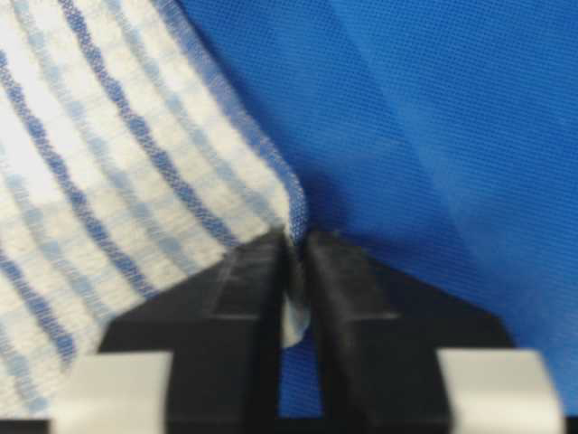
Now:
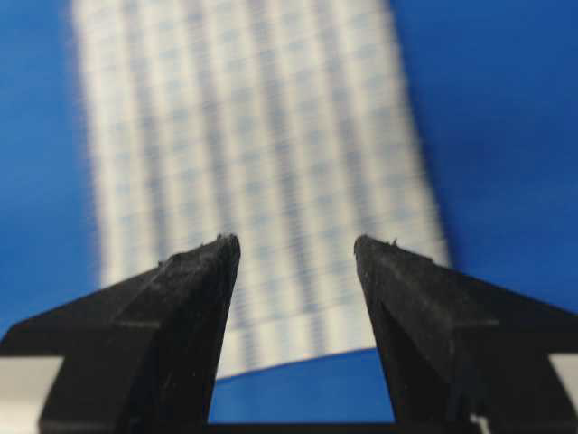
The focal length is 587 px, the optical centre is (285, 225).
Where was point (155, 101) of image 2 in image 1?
out of view
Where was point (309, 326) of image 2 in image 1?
out of view
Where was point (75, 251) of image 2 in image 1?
out of view
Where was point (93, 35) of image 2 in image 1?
out of view
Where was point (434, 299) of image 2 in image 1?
on the gripper
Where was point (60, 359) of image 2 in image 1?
on the gripper
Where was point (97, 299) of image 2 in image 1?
on the gripper
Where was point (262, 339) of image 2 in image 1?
out of view
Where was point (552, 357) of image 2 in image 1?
on the gripper
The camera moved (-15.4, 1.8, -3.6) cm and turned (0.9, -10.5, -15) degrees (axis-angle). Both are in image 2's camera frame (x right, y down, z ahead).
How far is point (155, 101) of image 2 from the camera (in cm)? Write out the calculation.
Same point in image 1: out of view, so can't triangulate
Depth ≈ 25.8 cm
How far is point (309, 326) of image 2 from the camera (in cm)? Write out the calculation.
Same point in image 1: out of view, so can't triangulate
Depth ≈ 23.1 cm
